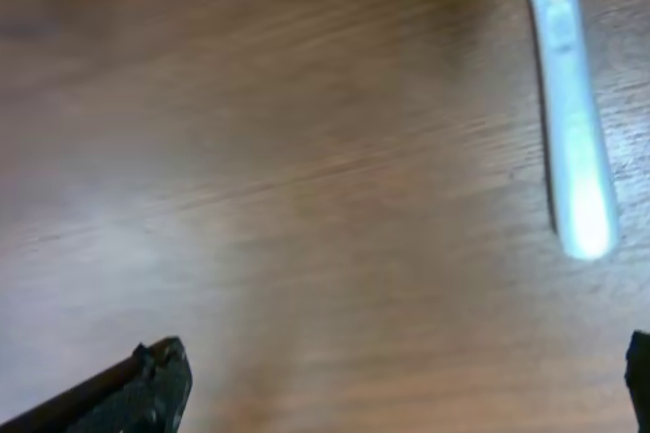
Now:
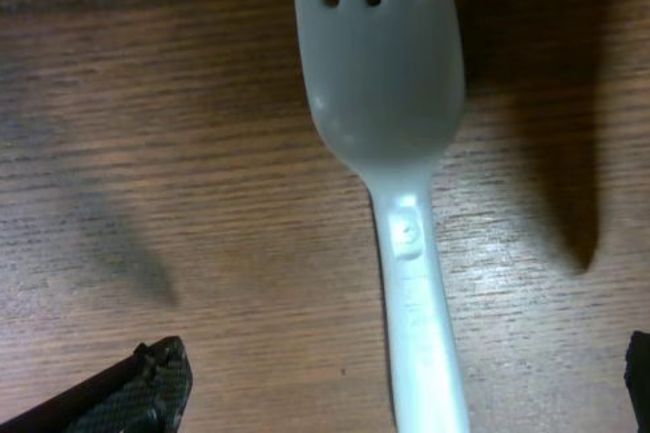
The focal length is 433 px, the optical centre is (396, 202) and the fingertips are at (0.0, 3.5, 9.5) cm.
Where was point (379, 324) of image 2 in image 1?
[540, 127]
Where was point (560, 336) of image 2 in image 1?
out of view
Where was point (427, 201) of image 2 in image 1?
out of view
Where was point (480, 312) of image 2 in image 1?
[624, 107]
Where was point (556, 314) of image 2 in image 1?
out of view
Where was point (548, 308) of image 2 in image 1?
out of view
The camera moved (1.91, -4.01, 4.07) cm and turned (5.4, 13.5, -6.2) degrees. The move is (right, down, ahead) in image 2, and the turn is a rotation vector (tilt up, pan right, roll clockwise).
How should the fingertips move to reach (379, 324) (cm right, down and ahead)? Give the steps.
Same point in image 1: (540, 127)
Lens distortion: small
Without the rotation = (540, 127) rotated by (-5.4, -13.5, 6.2) degrees = (437, 181)
Parallax in y = 181 - 324 = -143 px
Pixels from centre = 181 - 202 = -21 px
Depth = (focal length × move down - pixels from centre × move ahead) / parallax = (433 × (-4.01) - (-21) × 4.07) / (-143) = (-1736.33 - (-85.47)) / (-143) = -1650.86 / (-143) = 11.5 cm
Right of the camera = (x - centre x) × depth / focal length = (379 - 396) × 11.5 / 433 = -0.5 cm
Down from the camera = (y - centre y) × depth / focal length = (324 - 202) × 11.5 / 433 = 3.2 cm
From the fingertips = (right, down, depth) - fingertips = (-0.5, 3.2, 11.5) - (0.0, 3.5, 9.5) = (-0.5, -0.3, 2.0) cm
Between the fingers? no
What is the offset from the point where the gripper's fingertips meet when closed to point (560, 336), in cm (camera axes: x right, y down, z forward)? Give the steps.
Same point in image 1: out of view, so can't triangulate
Estimated depth ≈ 12.1 cm
Right of the camera = (x - centre x) × depth / focal length = (560 - 396) × 12.1 / 433 = 4.6 cm
Down from the camera = (y - centre y) × depth / focal length = (336 - 202) × 12.1 / 433 = 3.7 cm
From the fingertips = (right, down, depth) - fingertips = (4.6, 3.7, 12.1) - (0.0, 3.5, 9.5) = (4.6, 0.2, 2.6) cm
Between the fingers? no
